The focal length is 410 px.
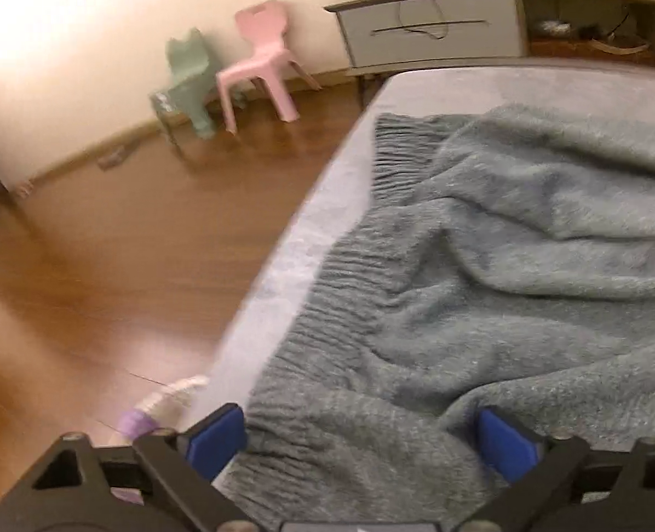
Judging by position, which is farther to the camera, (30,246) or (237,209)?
(30,246)

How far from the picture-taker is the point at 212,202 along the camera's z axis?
1.350 metres

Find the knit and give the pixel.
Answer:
[550, 252]

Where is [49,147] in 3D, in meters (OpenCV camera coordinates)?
(-2.323, -1.069, 2.751)

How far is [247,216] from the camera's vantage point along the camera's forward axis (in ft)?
3.961

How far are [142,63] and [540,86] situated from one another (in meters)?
2.311

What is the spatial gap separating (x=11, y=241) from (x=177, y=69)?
65.68 inches

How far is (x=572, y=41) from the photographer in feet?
3.356

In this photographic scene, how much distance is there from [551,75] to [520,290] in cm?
29.7

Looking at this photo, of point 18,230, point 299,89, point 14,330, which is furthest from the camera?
point 18,230

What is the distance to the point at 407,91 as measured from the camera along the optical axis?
38.8cm

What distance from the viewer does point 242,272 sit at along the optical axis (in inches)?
40.61

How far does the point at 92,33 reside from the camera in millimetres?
1864

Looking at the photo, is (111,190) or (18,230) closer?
(111,190)

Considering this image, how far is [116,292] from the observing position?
47.34 inches

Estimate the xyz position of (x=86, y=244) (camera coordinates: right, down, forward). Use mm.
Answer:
(-1049, -125, 1567)

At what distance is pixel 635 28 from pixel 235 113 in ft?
5.874

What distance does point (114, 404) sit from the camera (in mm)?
875
